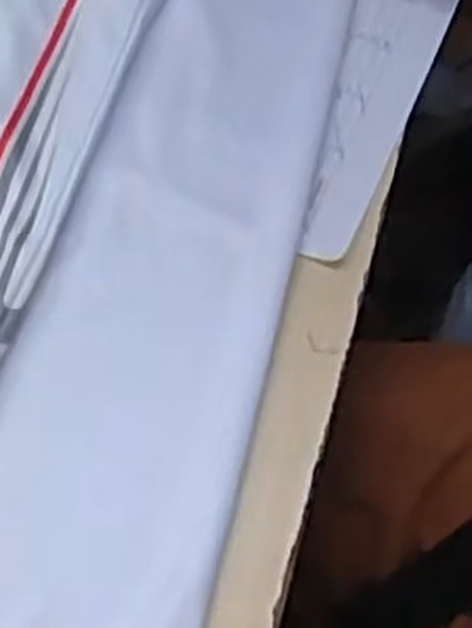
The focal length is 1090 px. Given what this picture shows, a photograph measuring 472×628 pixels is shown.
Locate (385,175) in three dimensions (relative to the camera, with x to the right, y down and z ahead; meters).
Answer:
(0.072, -0.066, 0.514)

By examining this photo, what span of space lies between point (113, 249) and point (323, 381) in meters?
0.11

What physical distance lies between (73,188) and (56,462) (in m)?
0.12

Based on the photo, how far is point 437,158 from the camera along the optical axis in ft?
3.47

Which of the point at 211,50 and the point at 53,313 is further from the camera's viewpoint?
the point at 211,50

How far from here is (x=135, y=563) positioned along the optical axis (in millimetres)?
437

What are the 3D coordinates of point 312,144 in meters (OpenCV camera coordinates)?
(0.036, -0.081, 0.514)

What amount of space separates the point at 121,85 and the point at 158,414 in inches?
6.30

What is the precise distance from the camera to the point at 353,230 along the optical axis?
497 millimetres

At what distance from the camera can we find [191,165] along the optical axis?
19.92 inches

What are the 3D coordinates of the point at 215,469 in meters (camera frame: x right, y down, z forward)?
(-0.008, 0.063, 0.454)

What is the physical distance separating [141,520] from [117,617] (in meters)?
0.04

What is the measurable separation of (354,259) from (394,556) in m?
0.15

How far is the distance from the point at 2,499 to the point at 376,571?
7.45 inches

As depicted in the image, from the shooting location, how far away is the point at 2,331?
1.503 ft

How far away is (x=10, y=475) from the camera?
17.42 inches

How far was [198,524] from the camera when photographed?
445 millimetres

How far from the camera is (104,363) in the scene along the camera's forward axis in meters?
0.46

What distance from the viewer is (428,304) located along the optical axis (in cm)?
122.7
